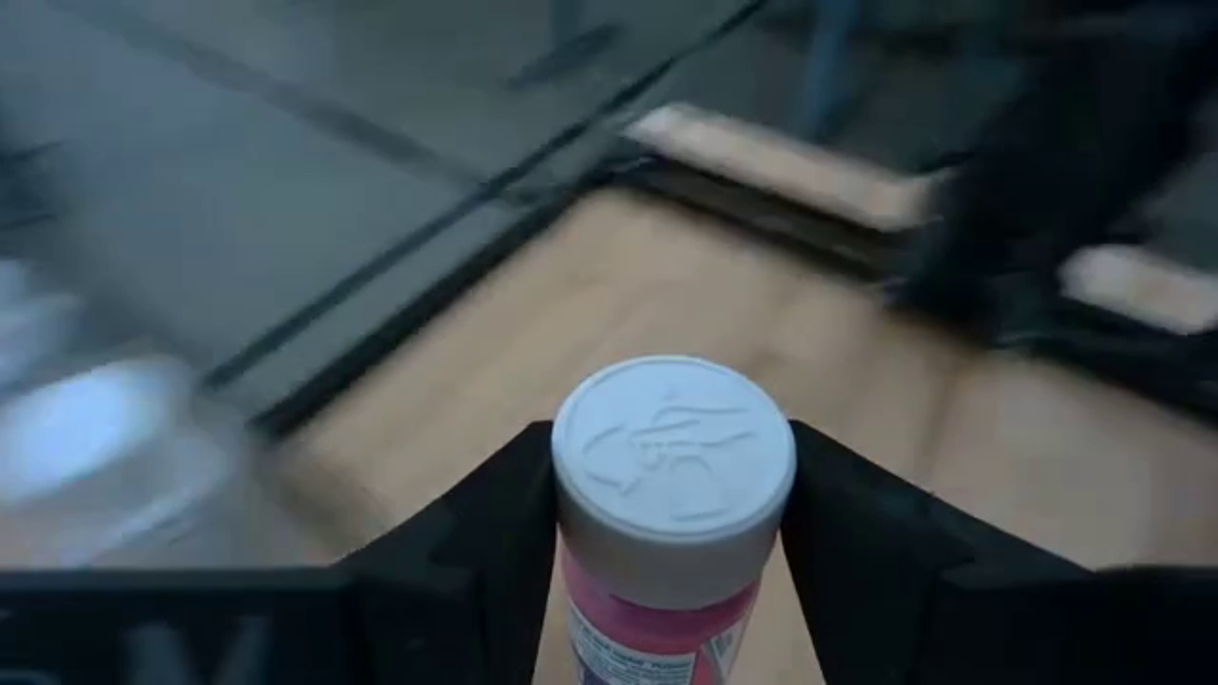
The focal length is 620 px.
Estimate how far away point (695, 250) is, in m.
0.602
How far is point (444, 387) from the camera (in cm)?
48.8
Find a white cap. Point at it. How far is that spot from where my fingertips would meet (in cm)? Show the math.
Where the fingertips would meet: at (670, 455), depth ≈ 11.0 cm
White cap: at (674, 440), depth ≈ 9.4 cm
Forward = object depth - fingertip depth = 9.4 - 11.0 = -1.6 cm
Right of the fingertips ≈ -0.1 cm
Down from the fingertips ≈ -0.5 cm
Total distance = √(forward² + right² + down²) = √((-1.6)² + (-0.1)² + (-0.5)²) = 1.7 cm
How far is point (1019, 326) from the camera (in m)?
0.496
